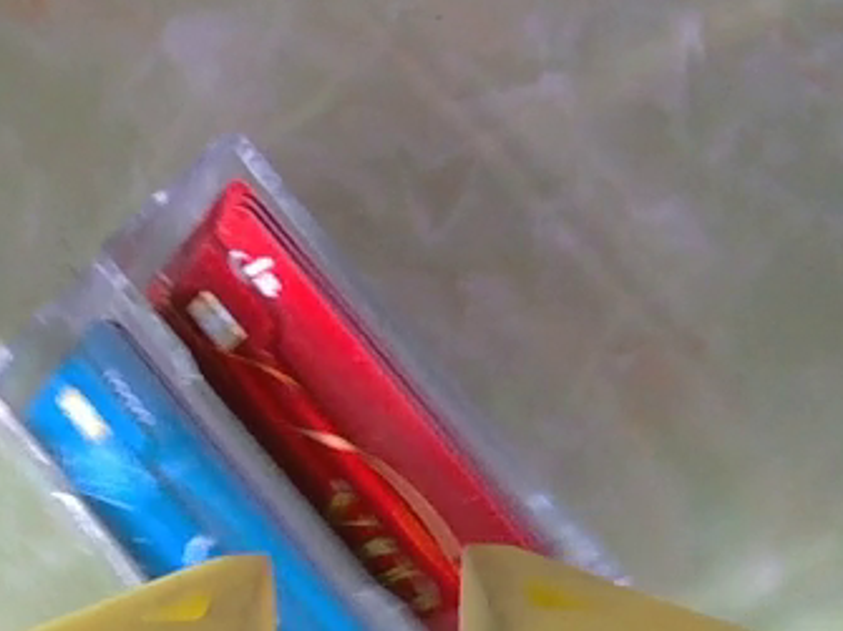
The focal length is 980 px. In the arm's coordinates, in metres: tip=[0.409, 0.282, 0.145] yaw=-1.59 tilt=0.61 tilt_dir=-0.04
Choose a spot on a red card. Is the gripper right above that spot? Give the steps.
Red card: pixel (330, 428)
Going straight down, the gripper lands at: (360, 501)
Error right in the picture: about -0.005 m
Error up in the picture: about 0.013 m
Picture right, in the arm's axes = (cos(yaw), sin(yaw)) = (cos(-1.59), sin(-1.59)) = (-0.019, -1.000)
Picture up, in the arm's axes = (-sin(yaw), cos(yaw)) = (1.000, -0.019)
Move = error right * picture right + error up * picture up = -0.005 * (-0.019, -1.000) + 0.013 * (1.000, -0.019) = (0.013, 0.005) m
Goal = tip + move = (0.409, 0.282) + (0.013, 0.005) = (0.422, 0.287) m
Distance to move = sqrt(0.013^2 + 0.005^2) = 0.014 m
Lined up (within 0.02 m)? 0.014 < 0.02, so yes
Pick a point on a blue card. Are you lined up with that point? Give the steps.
Blue card: pixel (167, 491)
Going straight down, the gripper lands at: (360, 501)
Error right in the picture: about -0.037 m
Error up in the picture: about 0.001 m
Picture right, in the arm's axes = (cos(yaw), sin(yaw)) = (cos(-1.59), sin(-1.59)) = (-0.019, -1.000)
Picture up, in the arm's axes = (-sin(yaw), cos(yaw)) = (1.000, -0.019)
Move = error right * picture right + error up * picture up = -0.037 * (-0.019, -1.000) + 0.001 * (1.000, -0.019) = (0.002, 0.037) m
Goal = tip + move = (0.409, 0.282) + (0.002, 0.037) = (0.411, 0.319) m
Distance to move = sqrt(0.002^2 + 0.037^2) = 0.037 m
Lined up (within 0.02 m)? 0.037 >= 0.02, so no
